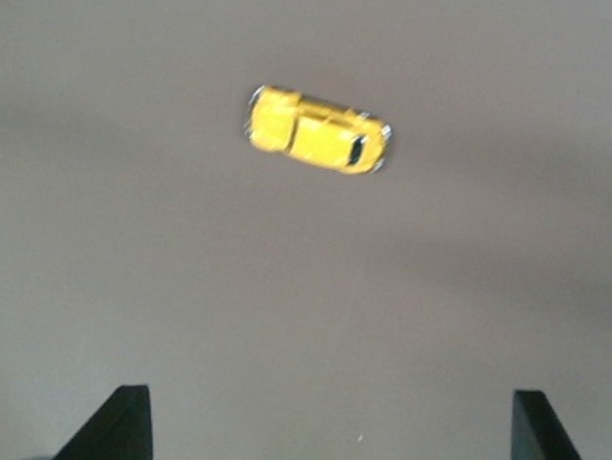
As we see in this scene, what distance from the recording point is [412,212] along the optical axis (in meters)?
0.511

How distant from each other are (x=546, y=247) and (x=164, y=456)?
0.428 metres

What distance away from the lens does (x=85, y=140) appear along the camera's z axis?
52.8cm

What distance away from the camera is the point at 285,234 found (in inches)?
21.14

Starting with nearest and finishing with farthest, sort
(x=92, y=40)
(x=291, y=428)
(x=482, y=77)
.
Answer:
(x=482, y=77)
(x=92, y=40)
(x=291, y=428)

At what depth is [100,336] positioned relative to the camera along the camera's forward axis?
605 millimetres

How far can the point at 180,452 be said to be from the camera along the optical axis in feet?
2.135

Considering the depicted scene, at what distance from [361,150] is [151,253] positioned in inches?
8.50

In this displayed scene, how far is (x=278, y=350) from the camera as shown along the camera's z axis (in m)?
0.585

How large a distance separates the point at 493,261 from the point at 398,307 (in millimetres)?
94

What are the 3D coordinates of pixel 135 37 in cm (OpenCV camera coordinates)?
(-13.2, -15.1, 48.6)

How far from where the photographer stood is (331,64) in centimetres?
47.3

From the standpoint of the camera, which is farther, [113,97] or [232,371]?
[232,371]

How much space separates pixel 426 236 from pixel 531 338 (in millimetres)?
138

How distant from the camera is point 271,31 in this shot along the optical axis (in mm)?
469

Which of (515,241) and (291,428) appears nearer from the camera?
(515,241)

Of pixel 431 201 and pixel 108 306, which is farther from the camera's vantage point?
pixel 108 306

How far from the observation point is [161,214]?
1.787 ft

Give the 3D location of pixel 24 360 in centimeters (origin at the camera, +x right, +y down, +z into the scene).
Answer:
(-26.5, 12.2, 62.9)

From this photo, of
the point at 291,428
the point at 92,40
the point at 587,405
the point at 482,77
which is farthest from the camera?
the point at 291,428

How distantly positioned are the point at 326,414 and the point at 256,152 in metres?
0.266

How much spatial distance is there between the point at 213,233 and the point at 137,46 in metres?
0.165

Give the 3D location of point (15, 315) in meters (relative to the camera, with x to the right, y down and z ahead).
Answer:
(-0.266, 0.078, 0.608)
